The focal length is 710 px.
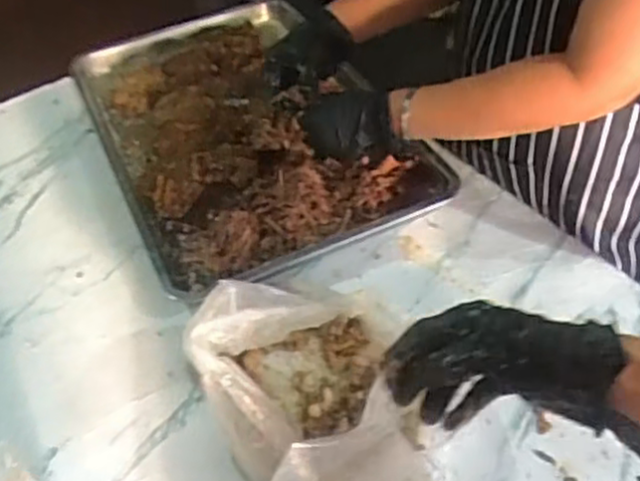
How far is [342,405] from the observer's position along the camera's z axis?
70.5 centimetres

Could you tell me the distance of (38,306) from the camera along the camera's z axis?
2.721ft

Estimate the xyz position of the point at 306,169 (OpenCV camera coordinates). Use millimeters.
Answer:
(-18, -92, 919)

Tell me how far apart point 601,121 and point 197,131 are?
53.9 cm

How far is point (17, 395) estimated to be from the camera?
2.445 ft

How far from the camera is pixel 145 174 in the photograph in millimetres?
968

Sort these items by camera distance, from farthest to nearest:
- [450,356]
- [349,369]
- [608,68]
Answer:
[349,369] → [608,68] → [450,356]

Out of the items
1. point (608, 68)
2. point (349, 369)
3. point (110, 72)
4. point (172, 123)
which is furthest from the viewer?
point (110, 72)

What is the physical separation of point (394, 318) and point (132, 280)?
31.7cm

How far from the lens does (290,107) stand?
0.832 metres

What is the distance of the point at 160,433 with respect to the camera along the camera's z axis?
717mm

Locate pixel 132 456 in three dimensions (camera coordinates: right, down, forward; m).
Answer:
(-0.187, 0.216, 0.701)

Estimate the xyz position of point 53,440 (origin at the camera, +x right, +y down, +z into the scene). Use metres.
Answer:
(-0.272, 0.204, 0.711)

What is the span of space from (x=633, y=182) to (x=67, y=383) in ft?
2.164

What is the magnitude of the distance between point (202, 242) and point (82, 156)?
26.9cm

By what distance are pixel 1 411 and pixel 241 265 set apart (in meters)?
0.308

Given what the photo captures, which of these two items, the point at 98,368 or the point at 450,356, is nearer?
the point at 450,356

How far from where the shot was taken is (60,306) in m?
0.827

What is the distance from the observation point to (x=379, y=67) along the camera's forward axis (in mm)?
988

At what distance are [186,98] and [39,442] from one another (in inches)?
21.56

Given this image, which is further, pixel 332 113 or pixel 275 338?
pixel 332 113

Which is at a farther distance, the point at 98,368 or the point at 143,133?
the point at 143,133

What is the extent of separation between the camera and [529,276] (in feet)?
2.779
